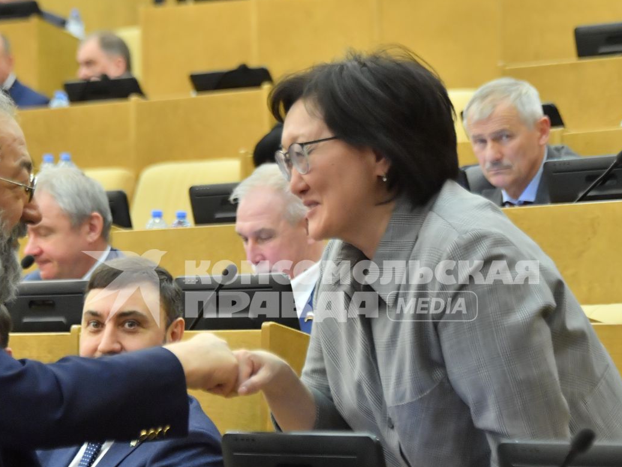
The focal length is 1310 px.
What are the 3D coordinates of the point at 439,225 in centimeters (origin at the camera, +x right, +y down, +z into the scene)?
(17, -1, 172)

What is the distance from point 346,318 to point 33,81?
5.05 m

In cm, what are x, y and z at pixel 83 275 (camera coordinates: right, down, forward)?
(-67, 12, 384)

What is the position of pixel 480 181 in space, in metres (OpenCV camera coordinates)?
(0.55, -0.17, 4.24)

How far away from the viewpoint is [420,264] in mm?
1699

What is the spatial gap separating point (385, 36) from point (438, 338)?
4.49 metres

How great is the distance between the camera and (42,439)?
4.69 ft

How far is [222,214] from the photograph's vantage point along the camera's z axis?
4.15 metres

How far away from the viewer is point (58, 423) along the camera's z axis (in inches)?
56.5

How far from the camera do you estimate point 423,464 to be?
1709 mm

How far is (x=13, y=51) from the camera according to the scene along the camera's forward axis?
669cm

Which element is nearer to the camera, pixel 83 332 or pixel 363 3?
pixel 83 332

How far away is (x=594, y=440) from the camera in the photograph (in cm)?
143

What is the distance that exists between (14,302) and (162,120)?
8.31 feet

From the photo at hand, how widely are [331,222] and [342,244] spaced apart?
0.32 feet

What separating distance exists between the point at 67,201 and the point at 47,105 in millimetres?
2335

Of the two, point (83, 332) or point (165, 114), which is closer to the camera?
point (83, 332)

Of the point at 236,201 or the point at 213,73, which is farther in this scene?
the point at 213,73

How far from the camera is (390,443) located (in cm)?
176

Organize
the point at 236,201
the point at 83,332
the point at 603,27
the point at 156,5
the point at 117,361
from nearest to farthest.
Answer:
the point at 117,361, the point at 83,332, the point at 236,201, the point at 603,27, the point at 156,5

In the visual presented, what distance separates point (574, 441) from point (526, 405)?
22 centimetres

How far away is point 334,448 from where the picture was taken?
1.56 metres

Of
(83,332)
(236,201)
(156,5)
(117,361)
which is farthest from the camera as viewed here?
(156,5)
